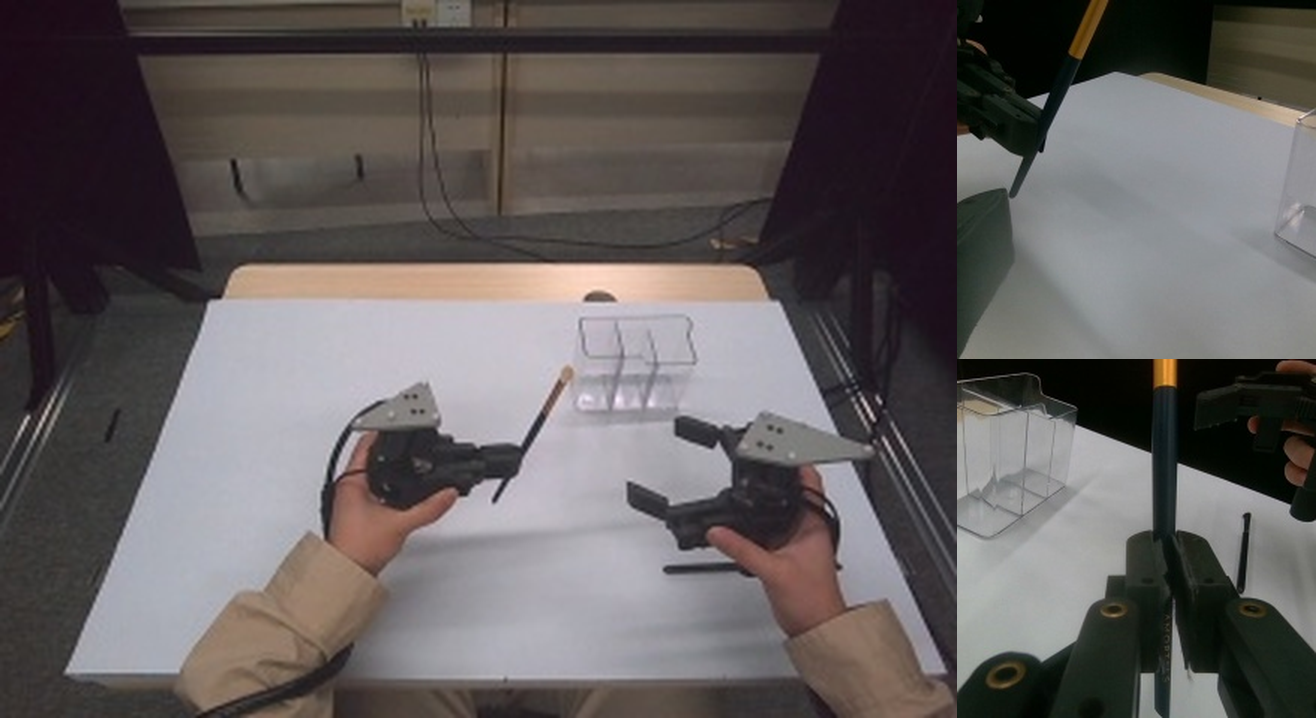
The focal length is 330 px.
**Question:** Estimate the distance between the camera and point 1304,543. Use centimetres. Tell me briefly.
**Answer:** The camera is 39.1 centimeters from point 1304,543.

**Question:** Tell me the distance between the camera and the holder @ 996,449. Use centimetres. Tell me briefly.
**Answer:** Roughly 22.2 centimeters from the viewpoint.

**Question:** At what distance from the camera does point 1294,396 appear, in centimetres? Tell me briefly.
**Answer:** 22.6 centimeters.

